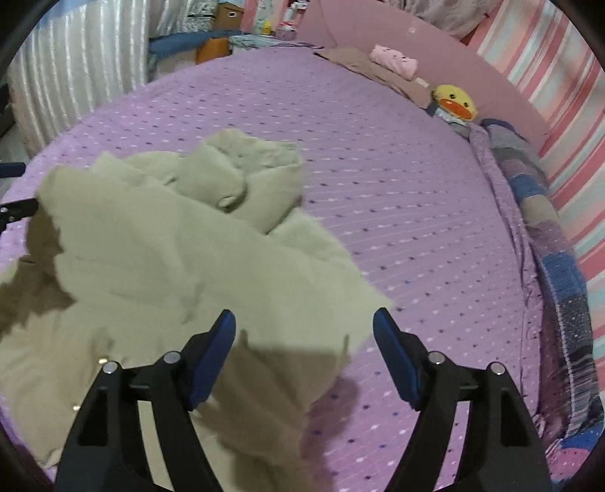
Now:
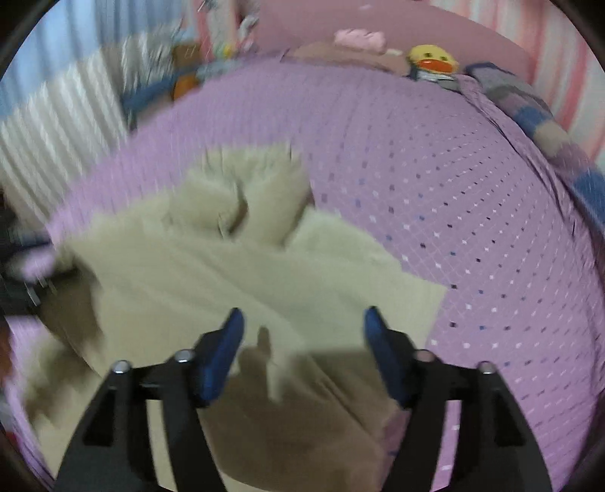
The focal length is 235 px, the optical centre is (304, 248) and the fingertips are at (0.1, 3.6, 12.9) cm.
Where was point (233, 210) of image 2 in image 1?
[236, 193]
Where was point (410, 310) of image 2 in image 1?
[356, 316]
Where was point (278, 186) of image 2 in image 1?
[277, 182]
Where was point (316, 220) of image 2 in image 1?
[300, 220]
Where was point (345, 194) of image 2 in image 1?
[330, 204]
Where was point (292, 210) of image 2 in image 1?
[283, 207]
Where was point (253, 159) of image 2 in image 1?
[262, 150]
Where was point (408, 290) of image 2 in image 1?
[361, 298]
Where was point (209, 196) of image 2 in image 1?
[217, 173]
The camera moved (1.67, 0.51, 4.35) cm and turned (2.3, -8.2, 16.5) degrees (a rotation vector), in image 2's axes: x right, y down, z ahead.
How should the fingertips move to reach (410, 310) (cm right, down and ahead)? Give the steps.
Match in image 1: (356, 316)
Lens distortion: too large to triangulate
Depth ~ 17.2 cm
Right of the camera ~ 8.7 cm
Down from the camera ~ 5.0 cm
From the fingertips = (right, down, depth) - fingertips = (8.7, 5.0, 17.2) - (0.1, 3.6, 12.9) = (8.6, 1.4, 4.3) cm
Is that point where the fingertips would close? no
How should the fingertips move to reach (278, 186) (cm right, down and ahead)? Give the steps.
Match in image 1: (277, 182)
Lens distortion: too large to triangulate
Depth ~ 26.8 cm
Right of the camera ~ -3.0 cm
Down from the camera ~ -7.3 cm
From the fingertips = (right, down, depth) - fingertips = (-3.0, -7.3, 26.8) - (0.1, 3.6, 12.9) = (-3.1, -10.9, 13.9) cm
Is that point where the fingertips would close? no
